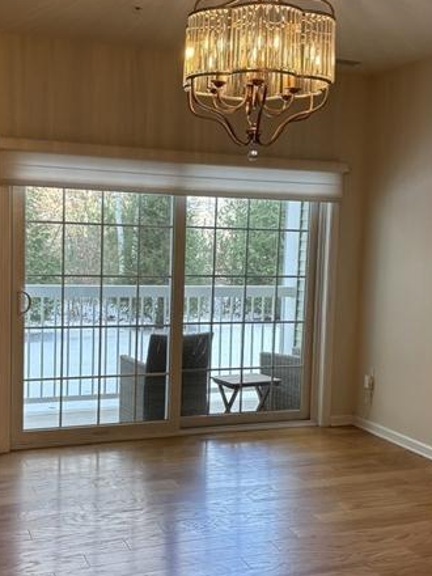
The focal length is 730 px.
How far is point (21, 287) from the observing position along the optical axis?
183 inches

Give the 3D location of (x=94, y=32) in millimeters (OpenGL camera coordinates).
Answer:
(-731, 1541, -4408)

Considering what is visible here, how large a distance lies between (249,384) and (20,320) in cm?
177

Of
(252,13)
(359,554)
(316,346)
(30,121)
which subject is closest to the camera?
(252,13)

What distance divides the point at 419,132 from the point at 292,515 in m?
2.71

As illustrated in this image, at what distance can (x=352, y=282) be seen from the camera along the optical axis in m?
5.57

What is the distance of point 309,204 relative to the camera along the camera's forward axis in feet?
18.1

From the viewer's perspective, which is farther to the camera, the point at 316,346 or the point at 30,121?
the point at 316,346

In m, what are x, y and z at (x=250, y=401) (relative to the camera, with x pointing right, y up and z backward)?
(0.26, -0.85, -5.47)

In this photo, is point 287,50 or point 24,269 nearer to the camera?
point 287,50

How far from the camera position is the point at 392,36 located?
4.32 metres

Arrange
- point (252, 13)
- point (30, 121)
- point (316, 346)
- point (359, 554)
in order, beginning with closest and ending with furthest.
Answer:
point (252, 13), point (359, 554), point (30, 121), point (316, 346)

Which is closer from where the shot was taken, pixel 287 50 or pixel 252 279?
pixel 287 50

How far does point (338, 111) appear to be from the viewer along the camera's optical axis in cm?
539

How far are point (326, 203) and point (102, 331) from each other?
193cm

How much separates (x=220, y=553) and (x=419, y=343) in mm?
2290

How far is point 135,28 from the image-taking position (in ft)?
14.0

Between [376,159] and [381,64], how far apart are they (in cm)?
68

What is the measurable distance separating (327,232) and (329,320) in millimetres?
656

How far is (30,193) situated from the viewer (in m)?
4.66

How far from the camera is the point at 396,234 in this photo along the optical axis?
5.21m

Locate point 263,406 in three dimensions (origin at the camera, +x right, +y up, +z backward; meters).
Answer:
(0.36, -0.90, -5.52)

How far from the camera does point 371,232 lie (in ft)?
17.9
